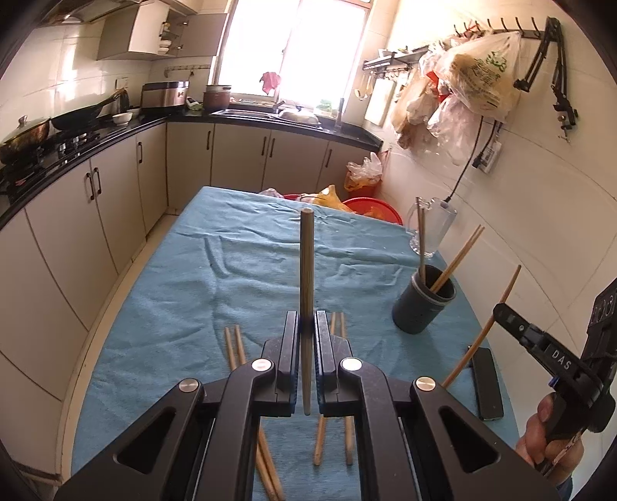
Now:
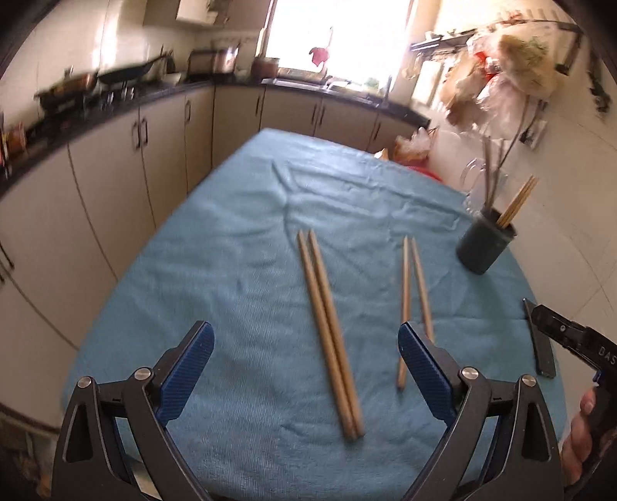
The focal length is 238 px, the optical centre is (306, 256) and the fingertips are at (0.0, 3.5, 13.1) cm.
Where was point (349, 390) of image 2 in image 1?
[270, 469]
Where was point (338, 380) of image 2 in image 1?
[260, 463]
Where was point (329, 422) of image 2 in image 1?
[256, 491]
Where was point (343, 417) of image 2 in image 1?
[266, 488]
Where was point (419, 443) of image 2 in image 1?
out of view
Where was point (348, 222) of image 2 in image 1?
[275, 306]
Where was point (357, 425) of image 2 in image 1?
[278, 494]
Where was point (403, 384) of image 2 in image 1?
[319, 461]
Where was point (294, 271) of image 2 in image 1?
[223, 371]
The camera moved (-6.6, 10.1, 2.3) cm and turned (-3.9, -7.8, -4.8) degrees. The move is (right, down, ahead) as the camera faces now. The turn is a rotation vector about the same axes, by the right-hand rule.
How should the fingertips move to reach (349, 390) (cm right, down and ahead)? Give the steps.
Match in image 1: (270, 469)
Lens distortion: too large to triangulate
Estimated depth ≈ 16.9 cm
Right of the camera ≈ 3.5 cm
Down from the camera ≈ 10.8 cm
From the fingertips = (right, down, depth) − fingertips = (3.5, 10.8, 16.9) − (0.0, 3.5, 13.1) = (3.5, 7.3, 3.8) cm
Is that point where the fingertips would close? no
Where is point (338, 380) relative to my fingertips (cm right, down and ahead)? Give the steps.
Match in image 1: (260, 463)
Lens distortion: too large to triangulate
Estimated depth ≈ 17.2 cm
Right of the camera ≈ 2.5 cm
Down from the camera ≈ 10.0 cm
From the fingertips = (right, down, depth) − fingertips = (2.5, 10.0, 17.2) − (0.0, 3.5, 13.1) = (2.5, 6.5, 4.1) cm
Is that point where the fingertips would close? no
